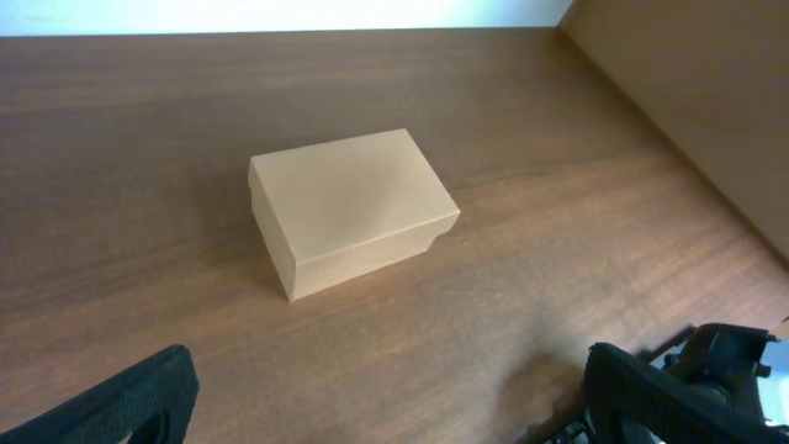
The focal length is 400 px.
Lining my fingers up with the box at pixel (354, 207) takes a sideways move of 42 mm left.
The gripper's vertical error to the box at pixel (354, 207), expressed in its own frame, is 98 mm down.
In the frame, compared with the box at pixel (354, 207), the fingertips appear lower.
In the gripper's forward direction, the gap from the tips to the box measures 312 mm.
